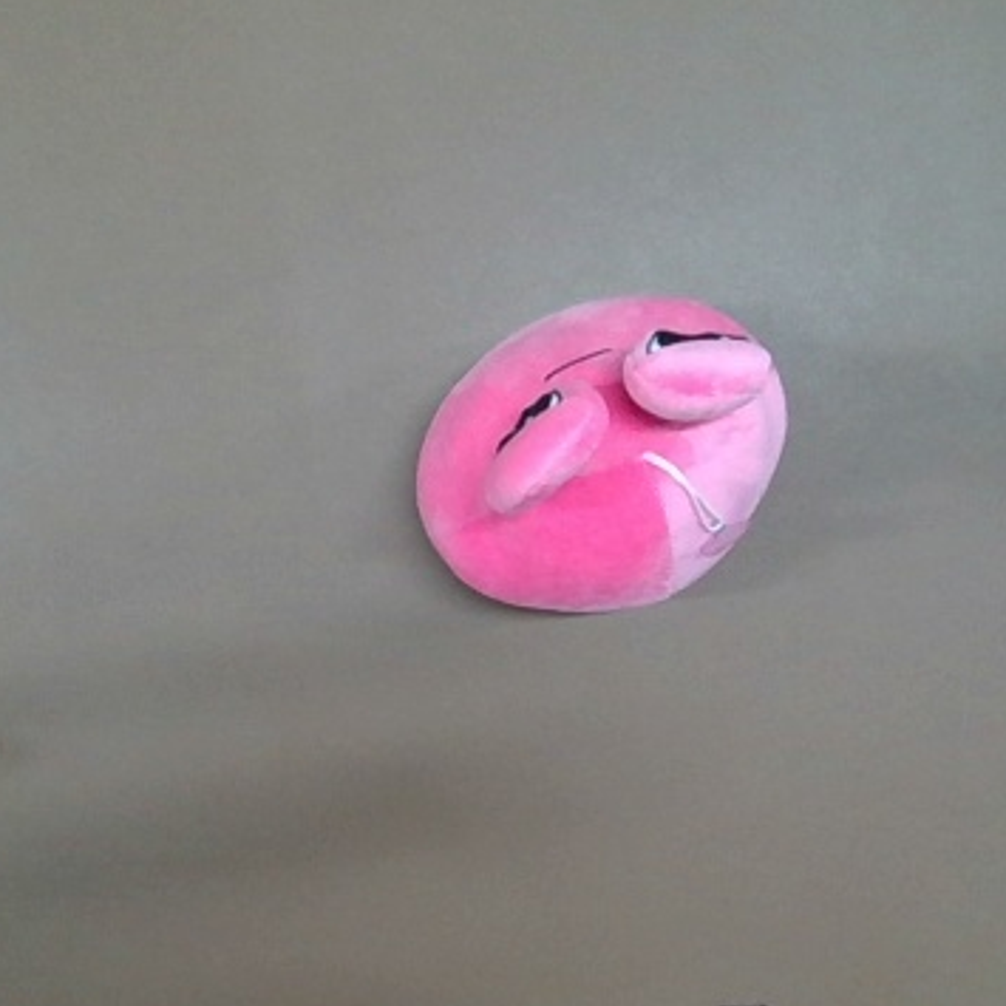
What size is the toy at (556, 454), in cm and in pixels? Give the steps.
Physical span: about 17.9 cm
Edges: (420, 454), (777, 454)
Apparent span = 777 - 420 = 357 px
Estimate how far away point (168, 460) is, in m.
0.641
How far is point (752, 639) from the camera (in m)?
0.640
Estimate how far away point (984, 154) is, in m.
0.587
